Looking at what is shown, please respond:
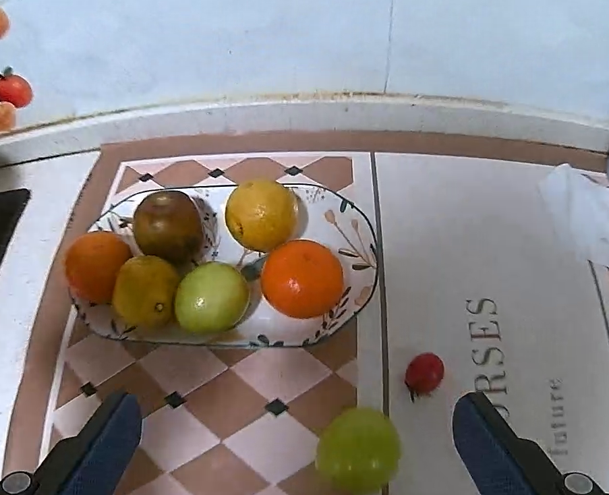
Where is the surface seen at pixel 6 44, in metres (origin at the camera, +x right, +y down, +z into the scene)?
(-0.331, -0.238, 0.342)

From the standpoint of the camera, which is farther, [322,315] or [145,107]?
[145,107]

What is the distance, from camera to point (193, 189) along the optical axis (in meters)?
0.387

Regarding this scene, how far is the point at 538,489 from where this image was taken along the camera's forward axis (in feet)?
0.204

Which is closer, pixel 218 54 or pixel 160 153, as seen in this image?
pixel 218 54

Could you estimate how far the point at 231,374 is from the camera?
0.315 m

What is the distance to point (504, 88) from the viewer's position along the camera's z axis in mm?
402

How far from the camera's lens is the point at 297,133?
1.504 feet

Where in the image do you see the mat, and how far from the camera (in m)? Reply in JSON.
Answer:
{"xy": [231, 430], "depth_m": 0.291}

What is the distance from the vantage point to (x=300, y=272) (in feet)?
0.985

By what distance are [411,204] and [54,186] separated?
1.369 ft

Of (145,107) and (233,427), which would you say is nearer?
(233,427)

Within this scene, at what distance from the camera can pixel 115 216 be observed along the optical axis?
382 millimetres

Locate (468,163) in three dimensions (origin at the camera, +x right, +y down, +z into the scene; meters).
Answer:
(0.177, -0.093, 0.426)

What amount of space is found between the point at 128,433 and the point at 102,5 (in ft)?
1.317

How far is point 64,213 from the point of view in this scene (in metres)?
0.424

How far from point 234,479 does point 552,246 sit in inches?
14.02

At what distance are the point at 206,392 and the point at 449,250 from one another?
0.244m
